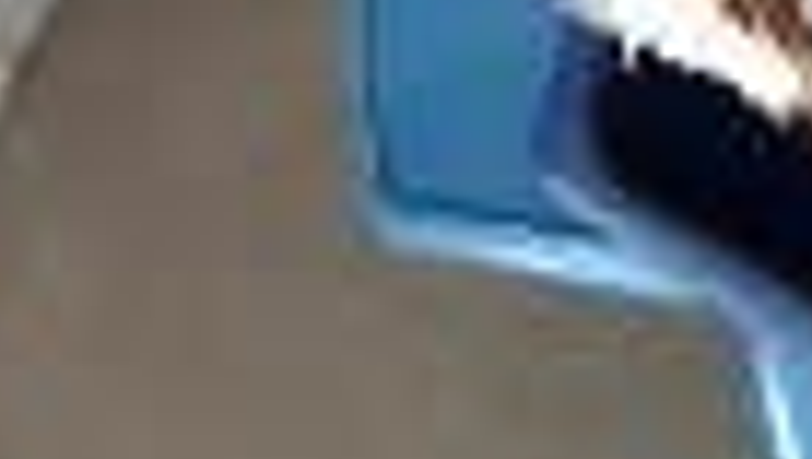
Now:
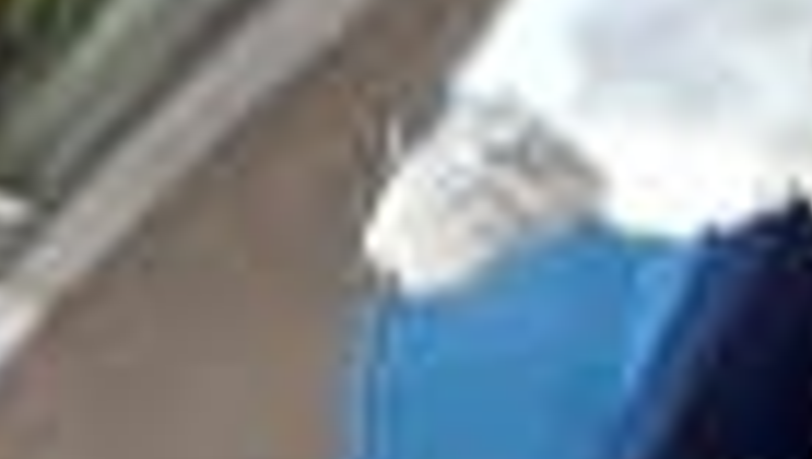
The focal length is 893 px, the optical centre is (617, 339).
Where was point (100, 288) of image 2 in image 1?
[62, 27]
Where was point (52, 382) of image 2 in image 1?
[33, 139]
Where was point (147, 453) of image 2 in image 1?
[143, 181]
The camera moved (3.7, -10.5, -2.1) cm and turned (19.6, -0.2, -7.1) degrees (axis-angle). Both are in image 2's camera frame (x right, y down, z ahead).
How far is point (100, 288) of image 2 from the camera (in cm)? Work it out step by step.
Match in image 1: (62, 27)
Lens distortion: too large to triangulate
Estimated depth ≈ 222.0 cm
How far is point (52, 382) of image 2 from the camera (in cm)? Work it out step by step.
Match in image 1: (33, 139)
Lens distortion: too large to triangulate
Estimated depth ≈ 230.9 cm
